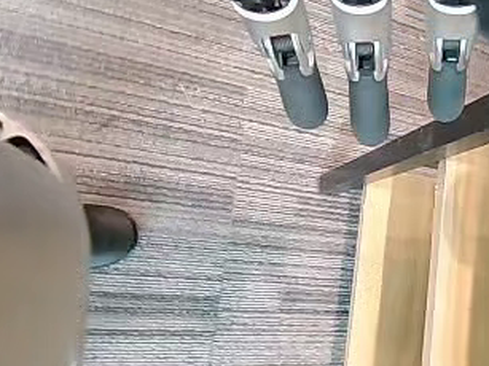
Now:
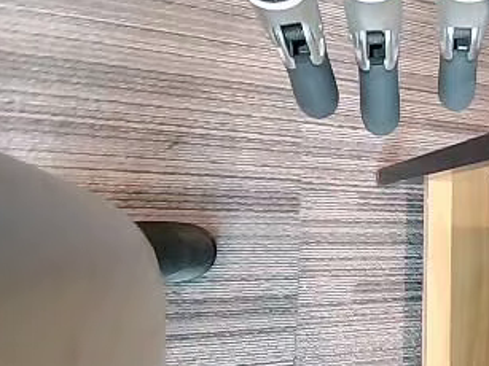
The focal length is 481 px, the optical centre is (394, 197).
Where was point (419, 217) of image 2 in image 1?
[358, 226]
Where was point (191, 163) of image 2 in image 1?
[119, 148]
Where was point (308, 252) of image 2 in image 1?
[236, 253]
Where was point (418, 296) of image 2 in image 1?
[349, 309]
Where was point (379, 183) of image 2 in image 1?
[321, 190]
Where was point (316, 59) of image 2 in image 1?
moved
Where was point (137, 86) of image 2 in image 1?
[72, 64]
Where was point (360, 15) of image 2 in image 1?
moved
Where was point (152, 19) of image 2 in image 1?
[98, 0]
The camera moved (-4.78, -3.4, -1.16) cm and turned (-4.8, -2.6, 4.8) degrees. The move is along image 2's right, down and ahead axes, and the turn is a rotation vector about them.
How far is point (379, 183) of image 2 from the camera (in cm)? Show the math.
In image 1: (321, 190)
Lens distortion: small
Without the rotation = (321, 190) rotated by (4.8, 2.6, -4.8) degrees = (341, 155)
Shift in x = 341 − 379 = -38 px
Pixels from centre = 341 − 394 = -53 px
Depth = (focal length × move right − pixels from centre × move ahead) / shift = (481 × (-4.78) − (-53) × (-1.16)) / (-38) = (-2299.18 − 61.48) / (-38) = -2360.66 / (-38) = 62.1 cm
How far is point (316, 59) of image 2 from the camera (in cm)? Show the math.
In image 1: it moved, so can't triangulate
Estimated depth ≈ 15.0 cm
